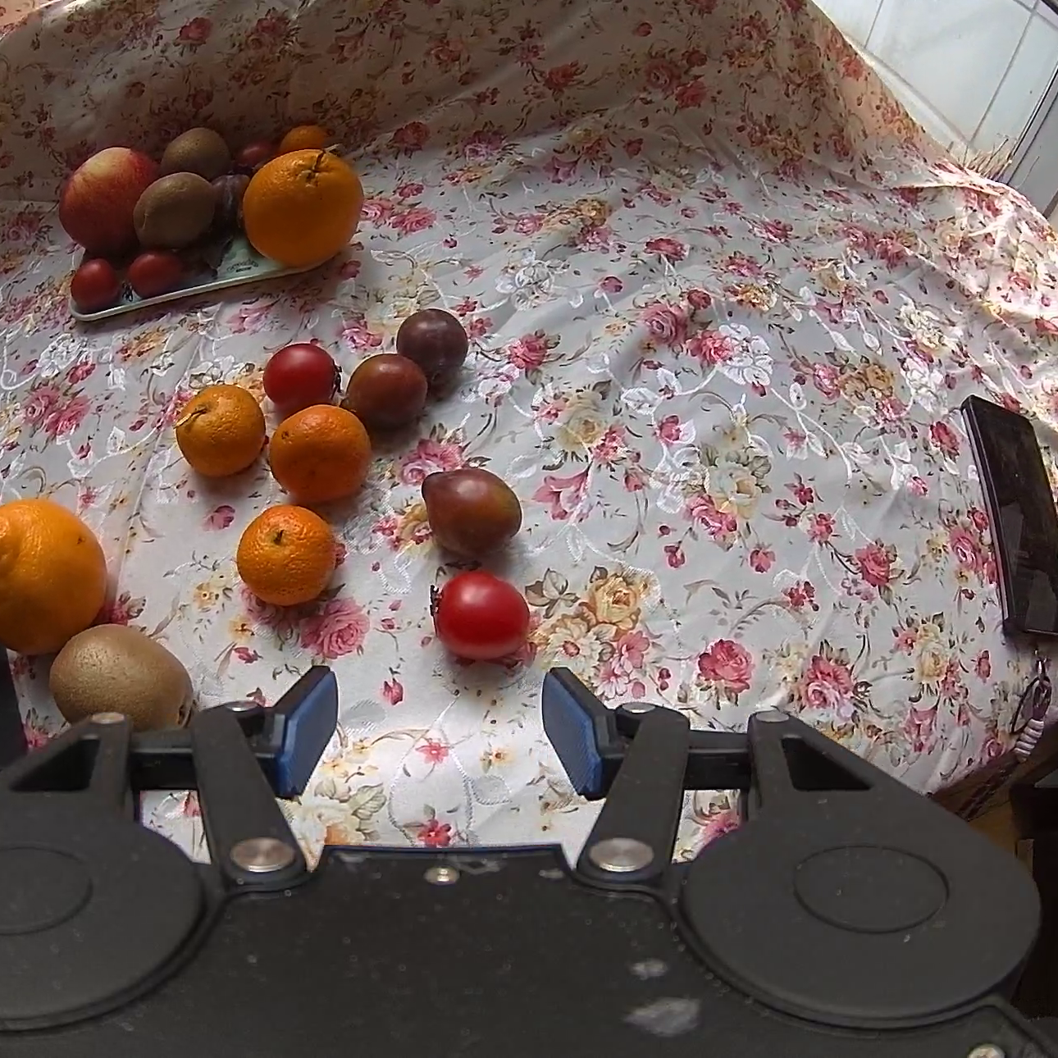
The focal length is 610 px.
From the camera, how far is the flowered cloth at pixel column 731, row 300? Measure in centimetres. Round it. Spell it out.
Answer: thirty-one centimetres
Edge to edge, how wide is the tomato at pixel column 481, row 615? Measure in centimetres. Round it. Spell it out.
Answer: four centimetres
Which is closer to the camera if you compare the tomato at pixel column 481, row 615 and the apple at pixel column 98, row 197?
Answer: the tomato
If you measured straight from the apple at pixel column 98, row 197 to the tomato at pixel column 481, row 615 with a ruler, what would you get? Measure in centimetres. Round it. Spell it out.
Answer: thirty-three centimetres
